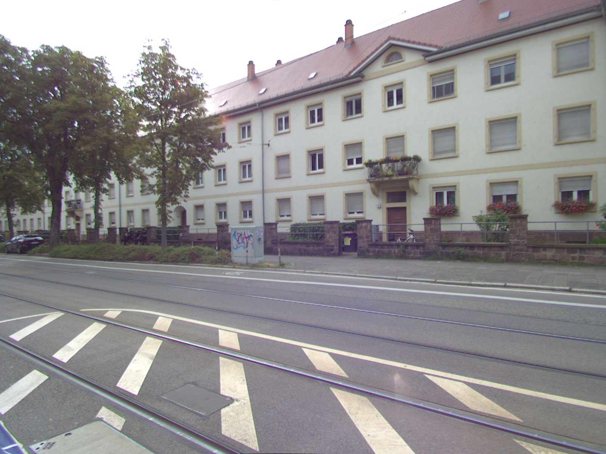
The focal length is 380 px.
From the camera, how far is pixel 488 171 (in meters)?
19.3

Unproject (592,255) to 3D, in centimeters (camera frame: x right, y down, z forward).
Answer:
(889, 85, 1227)

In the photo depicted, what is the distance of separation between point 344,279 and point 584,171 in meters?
13.3

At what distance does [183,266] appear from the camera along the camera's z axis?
15.2 m

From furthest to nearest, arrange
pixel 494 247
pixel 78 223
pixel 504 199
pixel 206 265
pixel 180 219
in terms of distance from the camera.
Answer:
pixel 78 223, pixel 180 219, pixel 504 199, pixel 206 265, pixel 494 247

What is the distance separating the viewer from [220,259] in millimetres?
15851

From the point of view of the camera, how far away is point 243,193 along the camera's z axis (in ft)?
93.9

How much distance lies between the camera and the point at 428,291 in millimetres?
8292

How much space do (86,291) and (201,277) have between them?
339 cm

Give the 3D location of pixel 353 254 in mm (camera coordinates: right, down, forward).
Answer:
(2441, 1272, 18604)

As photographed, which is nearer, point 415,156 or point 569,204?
point 569,204

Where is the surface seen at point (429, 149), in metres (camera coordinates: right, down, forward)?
(6.80, -4.09, 20.86)

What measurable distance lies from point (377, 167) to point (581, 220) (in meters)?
9.79

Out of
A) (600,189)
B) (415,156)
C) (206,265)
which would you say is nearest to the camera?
(206,265)

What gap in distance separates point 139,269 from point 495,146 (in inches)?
685

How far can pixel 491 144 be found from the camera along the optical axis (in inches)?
762

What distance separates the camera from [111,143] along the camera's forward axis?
66.6ft

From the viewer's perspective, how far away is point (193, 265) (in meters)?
15.8

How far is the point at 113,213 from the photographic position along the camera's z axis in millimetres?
39721

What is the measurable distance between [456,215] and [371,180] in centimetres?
483

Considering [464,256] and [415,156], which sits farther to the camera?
[415,156]

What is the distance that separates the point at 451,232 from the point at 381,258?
250 inches

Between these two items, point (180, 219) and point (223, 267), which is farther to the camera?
point (180, 219)
